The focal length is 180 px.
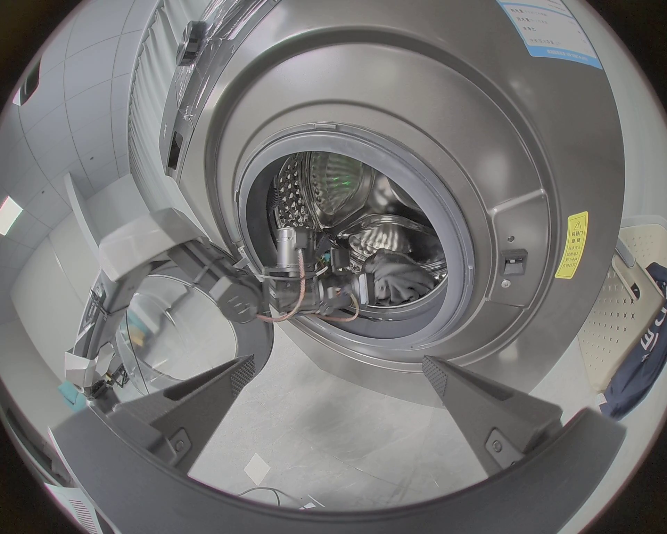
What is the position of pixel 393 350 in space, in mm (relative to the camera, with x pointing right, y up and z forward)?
(100, -139, 277)

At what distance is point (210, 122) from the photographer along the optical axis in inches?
5.82

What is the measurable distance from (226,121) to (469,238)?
263 millimetres

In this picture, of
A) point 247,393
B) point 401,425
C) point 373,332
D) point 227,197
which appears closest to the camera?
point 227,197

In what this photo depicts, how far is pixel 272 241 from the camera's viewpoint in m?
0.327

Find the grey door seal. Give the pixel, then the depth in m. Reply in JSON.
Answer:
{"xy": [459, 278], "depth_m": 0.135}

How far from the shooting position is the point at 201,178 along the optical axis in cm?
22.9

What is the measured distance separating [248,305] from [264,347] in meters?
0.221

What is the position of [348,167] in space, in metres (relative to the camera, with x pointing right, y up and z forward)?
(0.038, 0.247, 0.414)

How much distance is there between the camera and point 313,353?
1.620 ft

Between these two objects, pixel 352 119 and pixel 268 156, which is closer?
pixel 352 119

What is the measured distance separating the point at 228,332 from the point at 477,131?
0.462 m

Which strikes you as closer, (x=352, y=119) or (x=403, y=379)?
(x=352, y=119)

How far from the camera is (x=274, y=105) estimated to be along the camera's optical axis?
4.75 inches

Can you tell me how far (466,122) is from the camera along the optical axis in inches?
2.85

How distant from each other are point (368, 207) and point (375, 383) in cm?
46.3

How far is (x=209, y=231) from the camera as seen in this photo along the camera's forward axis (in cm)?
33.5

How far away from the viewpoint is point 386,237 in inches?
19.19
